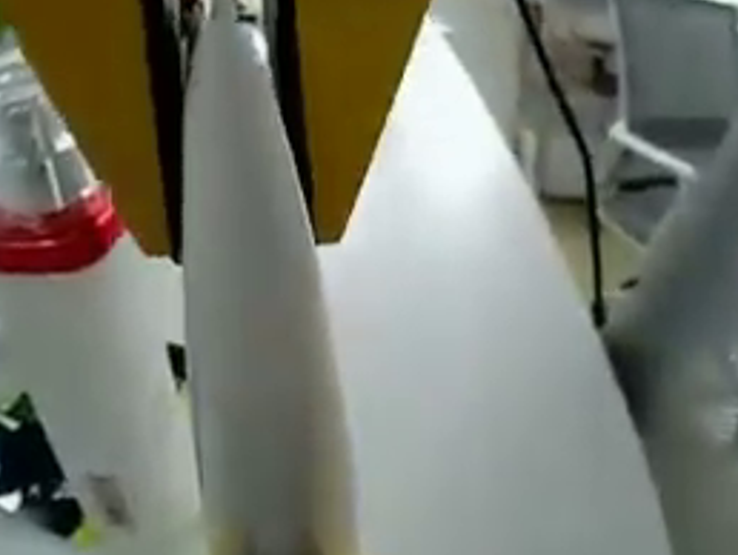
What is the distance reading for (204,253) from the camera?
67mm

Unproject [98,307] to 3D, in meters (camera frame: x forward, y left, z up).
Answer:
(0.141, 0.067, -0.007)

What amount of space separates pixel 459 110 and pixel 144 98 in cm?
63.6

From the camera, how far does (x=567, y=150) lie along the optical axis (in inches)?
81.62

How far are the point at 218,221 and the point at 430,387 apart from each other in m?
0.223

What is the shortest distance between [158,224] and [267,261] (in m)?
0.014

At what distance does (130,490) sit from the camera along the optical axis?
0.176 m

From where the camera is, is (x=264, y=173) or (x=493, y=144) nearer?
(x=264, y=173)

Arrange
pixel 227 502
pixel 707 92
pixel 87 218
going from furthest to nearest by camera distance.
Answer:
pixel 707 92, pixel 87 218, pixel 227 502

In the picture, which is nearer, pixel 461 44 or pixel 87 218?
pixel 87 218

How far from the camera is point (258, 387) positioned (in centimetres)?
7.3

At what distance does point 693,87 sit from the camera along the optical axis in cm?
127.4

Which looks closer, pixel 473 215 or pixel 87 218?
pixel 87 218

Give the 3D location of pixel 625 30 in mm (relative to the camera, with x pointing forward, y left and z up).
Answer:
(1197, -590, 548)

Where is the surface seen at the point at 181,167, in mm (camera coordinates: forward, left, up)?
(66, 21, 13)

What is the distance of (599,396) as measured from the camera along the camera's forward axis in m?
0.272

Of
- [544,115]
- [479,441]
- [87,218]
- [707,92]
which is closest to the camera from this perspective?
[87,218]

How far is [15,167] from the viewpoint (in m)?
0.125

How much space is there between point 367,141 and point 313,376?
2.9 cm

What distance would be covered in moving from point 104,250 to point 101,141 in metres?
0.086

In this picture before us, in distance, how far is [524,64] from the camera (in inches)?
81.31

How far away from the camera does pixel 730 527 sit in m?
0.229

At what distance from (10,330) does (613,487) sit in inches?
8.92
